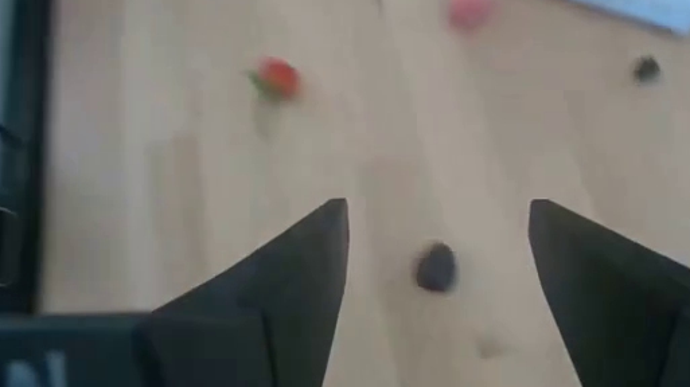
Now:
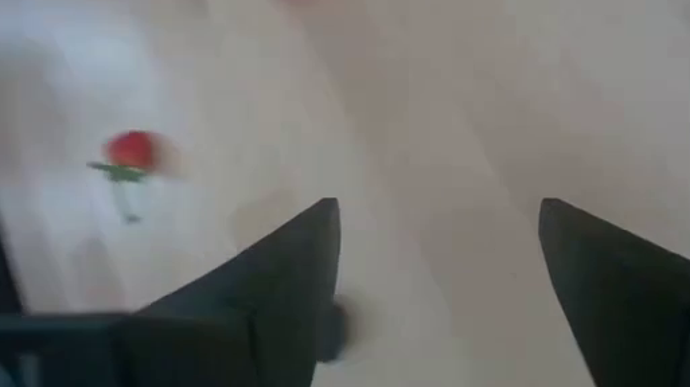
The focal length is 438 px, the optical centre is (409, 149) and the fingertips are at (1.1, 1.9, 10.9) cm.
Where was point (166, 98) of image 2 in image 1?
[323, 51]
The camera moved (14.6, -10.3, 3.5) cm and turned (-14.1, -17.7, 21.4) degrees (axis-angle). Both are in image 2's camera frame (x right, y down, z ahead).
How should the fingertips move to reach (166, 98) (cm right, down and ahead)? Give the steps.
Match in image 1: (323, 51)
Lens distortion: small
Without the rotation = (323, 51) rotated by (14.1, 17.7, -21.4) degrees = (403, -49)
Shift in x = 403 - 166 = 237 px
Pixels from centre = 403 - 409 = -6 px
Depth = (focal length · move right - pixels from centre · move ahead) / shift = (438 · 14.6 - (-6) · 3.5) / 237 = (6394.8 - (-21)) / 237 = 6415.8 / 237 = 27.1 cm
Right of the camera ≈ -15.3 cm
Down from the camera ≈ -3.2 cm
Offset = (right, down, depth) - fingertips = (-15.3, -3.2, 27.1) - (1.1, 1.9, 10.9) = (-16.4, -5.1, 16.2) cm
Between the fingers? no
